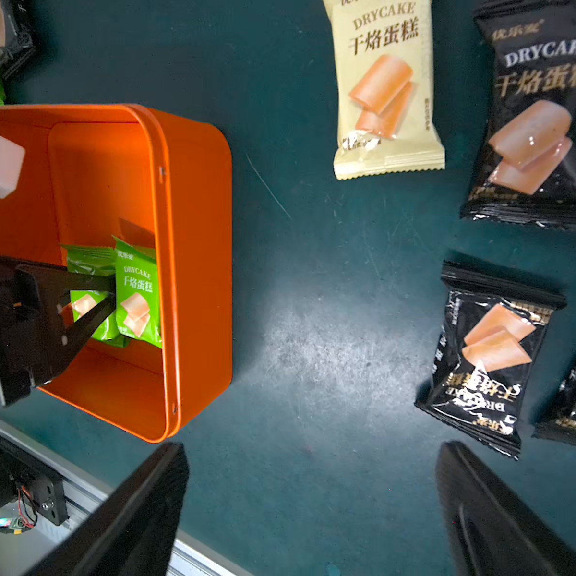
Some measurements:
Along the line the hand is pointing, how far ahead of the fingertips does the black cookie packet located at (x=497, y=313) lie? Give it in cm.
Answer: 6.9
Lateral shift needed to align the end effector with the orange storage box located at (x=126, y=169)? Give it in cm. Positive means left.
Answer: +13.9
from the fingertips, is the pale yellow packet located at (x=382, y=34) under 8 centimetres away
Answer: no
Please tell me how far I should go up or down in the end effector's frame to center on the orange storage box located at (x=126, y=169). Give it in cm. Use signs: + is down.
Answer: -5.0
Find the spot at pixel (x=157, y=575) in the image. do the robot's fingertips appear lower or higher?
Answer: higher
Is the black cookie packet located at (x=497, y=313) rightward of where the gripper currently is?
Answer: yes
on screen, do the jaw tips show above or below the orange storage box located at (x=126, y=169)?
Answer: below
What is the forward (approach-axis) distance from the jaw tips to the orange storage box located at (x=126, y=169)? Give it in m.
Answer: 0.194
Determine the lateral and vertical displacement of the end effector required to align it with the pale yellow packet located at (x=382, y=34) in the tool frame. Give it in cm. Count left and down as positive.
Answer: [-3.2, -11.7]
